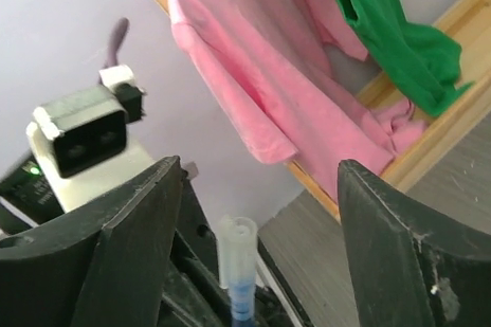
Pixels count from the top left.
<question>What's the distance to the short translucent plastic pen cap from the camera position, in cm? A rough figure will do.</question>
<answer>15 centimeters</answer>
